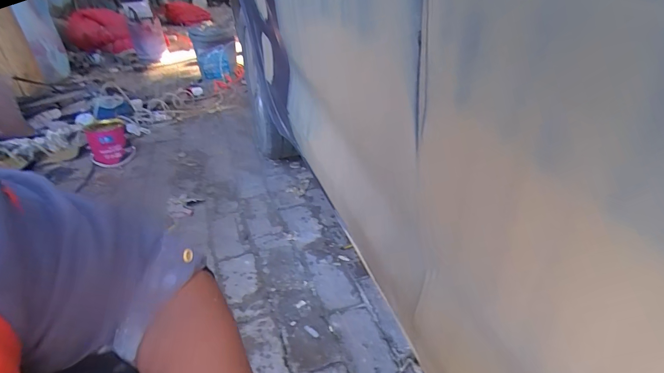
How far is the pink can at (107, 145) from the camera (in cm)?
151.9
